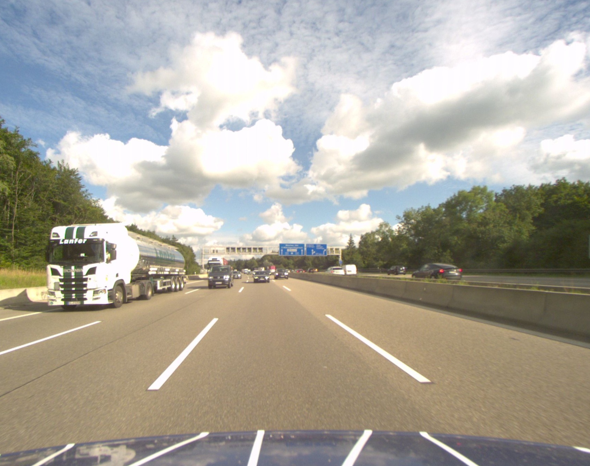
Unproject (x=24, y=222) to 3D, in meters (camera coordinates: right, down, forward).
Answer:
(-36.20, -1.43, 38.98)

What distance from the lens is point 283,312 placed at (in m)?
11.6

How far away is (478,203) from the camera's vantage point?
181ft

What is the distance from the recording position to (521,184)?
6173 centimetres

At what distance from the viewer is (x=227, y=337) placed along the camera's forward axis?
746cm

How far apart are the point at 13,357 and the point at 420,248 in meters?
66.3

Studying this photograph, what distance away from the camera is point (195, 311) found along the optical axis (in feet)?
40.0

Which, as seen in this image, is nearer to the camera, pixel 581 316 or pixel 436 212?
pixel 581 316

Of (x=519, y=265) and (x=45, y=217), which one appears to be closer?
(x=519, y=265)

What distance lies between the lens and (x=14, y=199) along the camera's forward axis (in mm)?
38651

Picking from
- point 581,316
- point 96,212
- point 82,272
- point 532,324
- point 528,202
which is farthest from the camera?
point 96,212

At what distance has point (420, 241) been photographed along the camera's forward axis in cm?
6668

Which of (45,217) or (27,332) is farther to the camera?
(45,217)

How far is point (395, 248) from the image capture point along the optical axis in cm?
7840

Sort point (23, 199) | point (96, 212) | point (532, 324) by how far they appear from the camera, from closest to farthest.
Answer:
point (532, 324), point (23, 199), point (96, 212)

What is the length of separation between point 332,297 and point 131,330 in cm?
1103

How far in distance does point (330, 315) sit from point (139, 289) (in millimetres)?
10246

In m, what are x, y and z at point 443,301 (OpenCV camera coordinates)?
(5.20, 2.50, 11.73)

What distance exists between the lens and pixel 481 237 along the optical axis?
163ft

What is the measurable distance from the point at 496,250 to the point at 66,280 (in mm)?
52389

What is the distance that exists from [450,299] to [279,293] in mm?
11054

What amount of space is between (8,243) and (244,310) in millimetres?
41339

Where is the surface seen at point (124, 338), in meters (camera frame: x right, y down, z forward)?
(-4.36, 2.67, 7.37)
